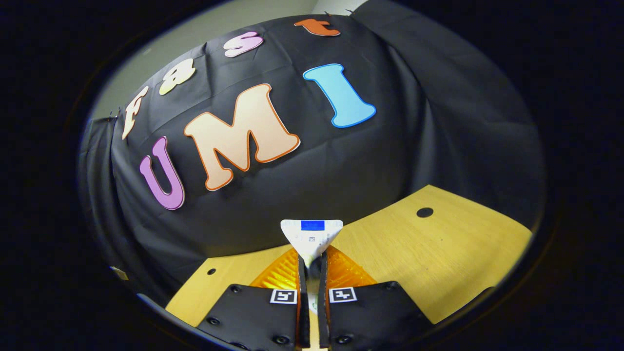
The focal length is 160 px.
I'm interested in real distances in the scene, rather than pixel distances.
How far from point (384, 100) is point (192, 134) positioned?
28.78 inches

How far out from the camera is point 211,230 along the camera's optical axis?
1.725 feet

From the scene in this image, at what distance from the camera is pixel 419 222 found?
0.361 metres

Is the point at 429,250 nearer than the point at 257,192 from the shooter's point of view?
Yes

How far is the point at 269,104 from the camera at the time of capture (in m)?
0.457

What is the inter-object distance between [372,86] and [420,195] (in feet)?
1.627

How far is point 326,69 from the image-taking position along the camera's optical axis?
0.439m

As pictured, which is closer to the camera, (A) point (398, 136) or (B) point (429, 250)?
(B) point (429, 250)

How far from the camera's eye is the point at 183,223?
0.490 meters

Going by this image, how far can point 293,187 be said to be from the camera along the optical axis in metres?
0.508

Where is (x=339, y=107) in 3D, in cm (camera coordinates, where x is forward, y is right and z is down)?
(46.2, 9.2, -27.4)

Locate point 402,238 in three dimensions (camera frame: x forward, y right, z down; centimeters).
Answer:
(34.2, 24.7, 17.8)

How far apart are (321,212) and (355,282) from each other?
46.5 cm

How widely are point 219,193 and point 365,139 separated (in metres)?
0.553

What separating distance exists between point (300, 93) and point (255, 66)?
0.256 m

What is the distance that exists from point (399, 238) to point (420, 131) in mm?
477

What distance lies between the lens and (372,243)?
0.390 metres

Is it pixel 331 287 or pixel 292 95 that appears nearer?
pixel 331 287

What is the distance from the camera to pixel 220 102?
0.440m

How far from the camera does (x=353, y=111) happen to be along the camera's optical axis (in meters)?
0.464

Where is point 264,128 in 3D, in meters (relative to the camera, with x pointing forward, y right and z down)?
(0.468, -0.152, -0.190)

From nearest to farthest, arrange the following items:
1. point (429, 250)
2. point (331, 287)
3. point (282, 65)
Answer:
point (331, 287)
point (429, 250)
point (282, 65)

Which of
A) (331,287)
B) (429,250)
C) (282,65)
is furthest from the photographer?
(282,65)
